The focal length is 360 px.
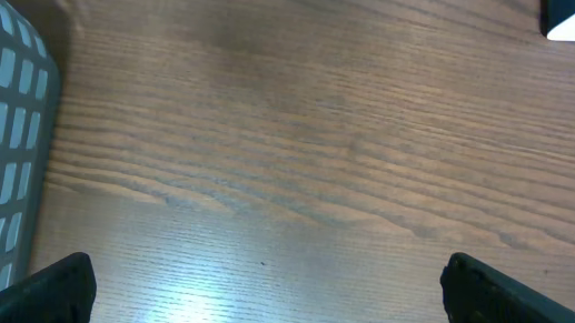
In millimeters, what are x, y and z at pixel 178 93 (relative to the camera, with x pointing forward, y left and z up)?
(311, 96, 60)

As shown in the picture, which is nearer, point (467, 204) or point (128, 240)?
point (128, 240)

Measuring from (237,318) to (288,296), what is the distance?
48 mm

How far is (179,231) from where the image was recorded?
310 mm

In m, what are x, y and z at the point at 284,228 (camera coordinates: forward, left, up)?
(0.320, 0.004, -0.058)

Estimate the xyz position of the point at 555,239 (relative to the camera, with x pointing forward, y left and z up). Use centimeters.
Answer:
(34.8, -24.6, -7.1)

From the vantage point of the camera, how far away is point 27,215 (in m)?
0.270

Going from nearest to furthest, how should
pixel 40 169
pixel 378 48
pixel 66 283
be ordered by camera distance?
1. pixel 66 283
2. pixel 40 169
3. pixel 378 48

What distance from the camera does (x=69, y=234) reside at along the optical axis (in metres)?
0.299

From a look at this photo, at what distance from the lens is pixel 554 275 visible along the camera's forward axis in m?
0.348

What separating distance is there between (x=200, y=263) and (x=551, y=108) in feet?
1.158

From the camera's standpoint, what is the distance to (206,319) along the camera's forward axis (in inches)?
12.27

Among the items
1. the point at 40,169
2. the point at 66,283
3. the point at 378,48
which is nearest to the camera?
the point at 66,283

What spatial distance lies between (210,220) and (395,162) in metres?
0.172

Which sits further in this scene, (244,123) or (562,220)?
(562,220)

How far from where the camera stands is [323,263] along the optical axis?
0.324 meters

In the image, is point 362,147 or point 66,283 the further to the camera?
point 362,147

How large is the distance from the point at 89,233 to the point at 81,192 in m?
0.036

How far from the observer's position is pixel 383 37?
1.092 ft

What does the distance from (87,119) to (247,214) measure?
0.162 meters

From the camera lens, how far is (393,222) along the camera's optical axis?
331 millimetres

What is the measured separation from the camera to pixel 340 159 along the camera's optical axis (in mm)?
327

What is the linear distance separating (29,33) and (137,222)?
0.542 feet
